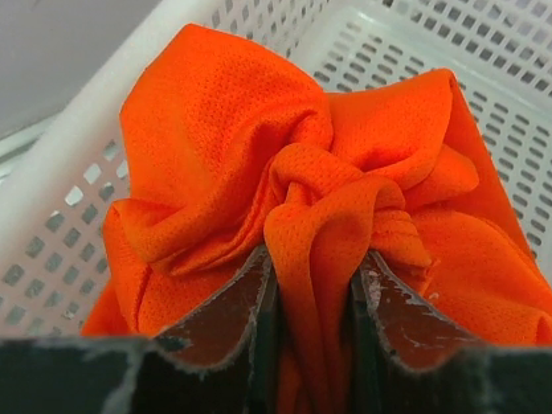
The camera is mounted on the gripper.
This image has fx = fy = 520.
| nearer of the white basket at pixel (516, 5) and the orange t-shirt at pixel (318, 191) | The orange t-shirt. |
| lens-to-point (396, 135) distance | 0.135 m. |
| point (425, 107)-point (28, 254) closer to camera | Point (425, 107). |
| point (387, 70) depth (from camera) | 0.321 m. |
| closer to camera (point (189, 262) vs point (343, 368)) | Point (343, 368). |
